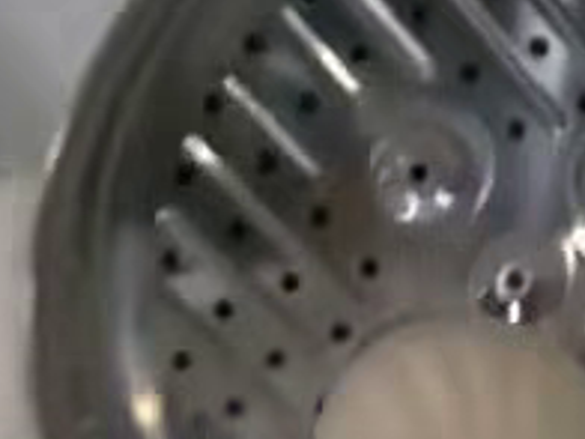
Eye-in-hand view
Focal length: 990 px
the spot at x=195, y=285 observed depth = 13.5 inches
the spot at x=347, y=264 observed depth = 13.4 inches
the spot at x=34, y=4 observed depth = 18.5 inches
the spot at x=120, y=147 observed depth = 12.5 inches
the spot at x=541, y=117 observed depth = 13.1 inches
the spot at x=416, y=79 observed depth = 13.0 inches
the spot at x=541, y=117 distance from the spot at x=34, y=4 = 9.8 inches
